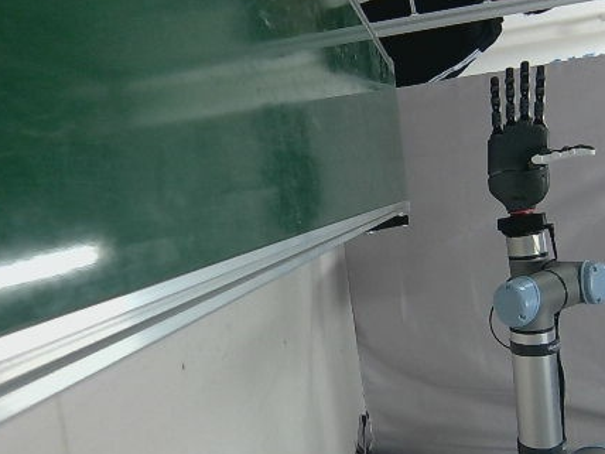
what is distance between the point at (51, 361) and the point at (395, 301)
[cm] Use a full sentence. The point at (395, 301) lies at a distance from the point at (51, 361) of about 145.7 cm.
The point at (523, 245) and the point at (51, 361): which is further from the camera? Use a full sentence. Between the point at (523, 245) and the point at (51, 361), the object deeper in the scene is the point at (523, 245).
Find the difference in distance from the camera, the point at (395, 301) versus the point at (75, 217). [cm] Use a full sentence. The point at (395, 301) is farther from the camera than the point at (75, 217) by 140.6 cm.
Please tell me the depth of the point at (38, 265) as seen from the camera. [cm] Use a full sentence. The estimated depth of the point at (38, 265) from the camera is 16.2 cm.
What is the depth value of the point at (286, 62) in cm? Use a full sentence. The distance from the camera to the point at (286, 62) is 43.3 cm.
